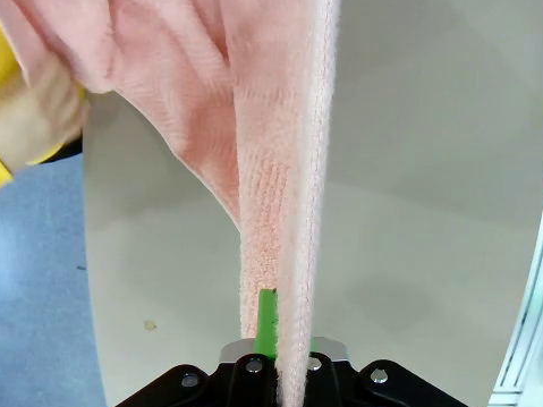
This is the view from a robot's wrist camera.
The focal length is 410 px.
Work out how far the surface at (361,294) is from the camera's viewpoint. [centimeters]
48.8

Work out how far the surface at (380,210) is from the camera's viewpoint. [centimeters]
46.4

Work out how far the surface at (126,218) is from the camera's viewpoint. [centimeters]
53.1

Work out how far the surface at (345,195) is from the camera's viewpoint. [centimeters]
46.8

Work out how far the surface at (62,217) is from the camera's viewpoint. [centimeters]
157.9

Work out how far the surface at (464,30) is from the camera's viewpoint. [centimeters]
40.3

